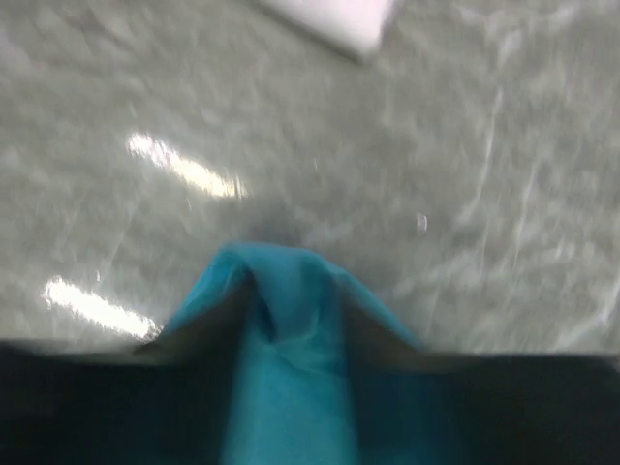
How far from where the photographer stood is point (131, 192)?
181 mm

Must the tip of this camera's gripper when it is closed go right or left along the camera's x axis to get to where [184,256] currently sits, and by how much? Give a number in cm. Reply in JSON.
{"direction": "left", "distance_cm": 5.5}

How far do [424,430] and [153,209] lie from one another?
0.16 meters

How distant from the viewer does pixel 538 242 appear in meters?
0.23

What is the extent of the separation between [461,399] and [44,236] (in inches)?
7.42

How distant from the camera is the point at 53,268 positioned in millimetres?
175

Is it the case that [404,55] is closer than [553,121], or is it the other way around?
[404,55]

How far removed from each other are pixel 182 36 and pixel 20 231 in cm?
11.8

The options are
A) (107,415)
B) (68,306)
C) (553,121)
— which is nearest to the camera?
(107,415)

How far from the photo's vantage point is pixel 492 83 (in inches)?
8.65

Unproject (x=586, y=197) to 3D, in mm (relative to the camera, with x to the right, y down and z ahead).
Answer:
(176, -24, 238)

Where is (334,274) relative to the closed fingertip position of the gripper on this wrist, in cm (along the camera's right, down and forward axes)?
(1.9, 0.3, 4.7)

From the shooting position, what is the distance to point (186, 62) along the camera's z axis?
183 millimetres

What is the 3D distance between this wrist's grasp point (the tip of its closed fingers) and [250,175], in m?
0.07

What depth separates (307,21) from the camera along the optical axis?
0.599ft

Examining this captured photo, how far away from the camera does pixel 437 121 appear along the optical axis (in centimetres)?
21.3

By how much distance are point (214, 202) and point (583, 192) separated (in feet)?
0.74

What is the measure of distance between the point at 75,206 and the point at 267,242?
92 millimetres

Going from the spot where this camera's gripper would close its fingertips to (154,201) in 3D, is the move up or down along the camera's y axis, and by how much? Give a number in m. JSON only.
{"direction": "up", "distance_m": 0.034}

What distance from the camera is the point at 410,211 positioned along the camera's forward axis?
0.696 feet

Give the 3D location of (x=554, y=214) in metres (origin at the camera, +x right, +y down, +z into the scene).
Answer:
(0.153, -0.013, 0.233)

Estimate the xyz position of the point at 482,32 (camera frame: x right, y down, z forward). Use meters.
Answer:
(0.101, -0.117, 0.217)

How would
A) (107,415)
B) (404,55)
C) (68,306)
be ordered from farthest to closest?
1. (404,55)
2. (68,306)
3. (107,415)

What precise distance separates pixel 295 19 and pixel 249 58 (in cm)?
2.9

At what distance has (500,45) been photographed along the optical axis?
22.0 cm

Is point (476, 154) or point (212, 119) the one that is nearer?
point (212, 119)

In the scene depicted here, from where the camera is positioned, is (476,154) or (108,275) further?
(476,154)
